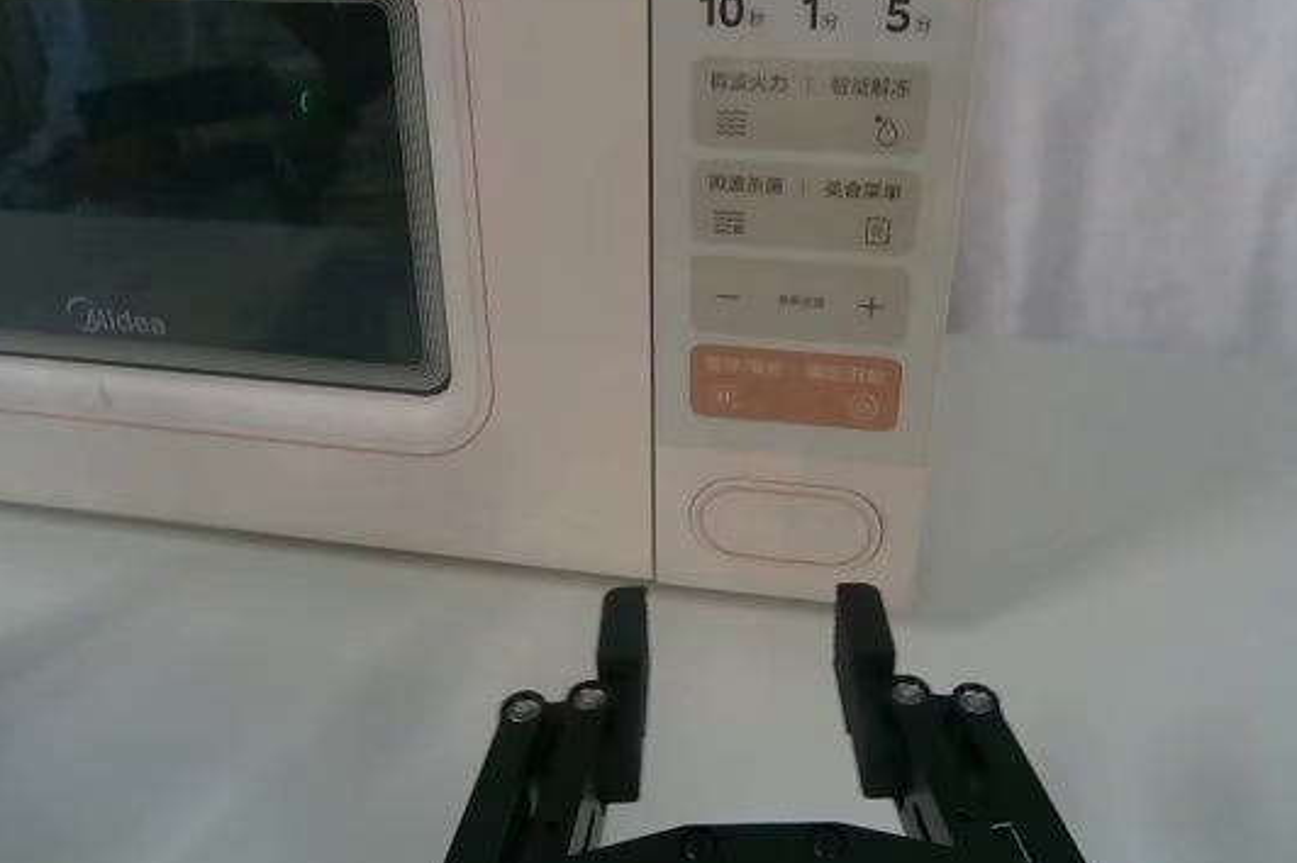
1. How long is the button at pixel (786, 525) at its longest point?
approx. 58 mm
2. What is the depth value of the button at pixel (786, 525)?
approx. 289 mm
